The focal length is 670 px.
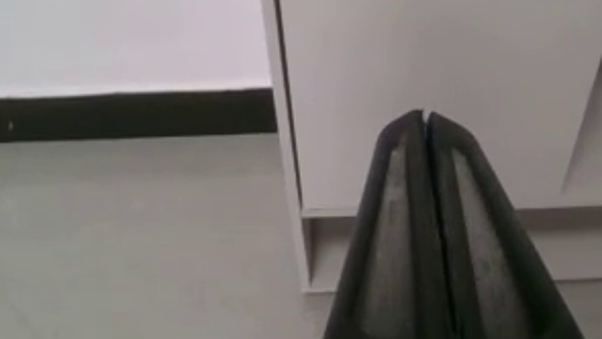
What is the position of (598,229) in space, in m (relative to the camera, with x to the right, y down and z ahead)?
(0.282, 0.057, 0.607)

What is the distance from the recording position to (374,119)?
453 mm

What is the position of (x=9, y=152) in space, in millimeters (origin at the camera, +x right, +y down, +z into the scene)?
(-306, -18, 731)

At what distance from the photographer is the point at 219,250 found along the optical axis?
0.636 meters

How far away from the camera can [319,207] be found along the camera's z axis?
1.688 feet

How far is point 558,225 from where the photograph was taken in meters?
0.613

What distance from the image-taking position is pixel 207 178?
691mm

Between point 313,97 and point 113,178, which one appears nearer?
point 313,97

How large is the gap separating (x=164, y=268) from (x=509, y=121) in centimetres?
34.3

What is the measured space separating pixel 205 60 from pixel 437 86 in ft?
1.008

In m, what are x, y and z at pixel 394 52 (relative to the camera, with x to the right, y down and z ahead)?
(0.059, -0.074, 0.414)

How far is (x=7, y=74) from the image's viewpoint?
686 mm

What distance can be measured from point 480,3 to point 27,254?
18.75 inches

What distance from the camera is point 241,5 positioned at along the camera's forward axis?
63.3 cm

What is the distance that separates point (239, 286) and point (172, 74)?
0.747 ft

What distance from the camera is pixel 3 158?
72.5 centimetres

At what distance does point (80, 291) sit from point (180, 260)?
9.0 cm

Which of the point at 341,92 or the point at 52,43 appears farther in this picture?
the point at 52,43

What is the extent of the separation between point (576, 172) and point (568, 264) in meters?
0.114

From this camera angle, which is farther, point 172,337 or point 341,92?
point 172,337

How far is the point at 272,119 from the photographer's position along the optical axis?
2.355ft
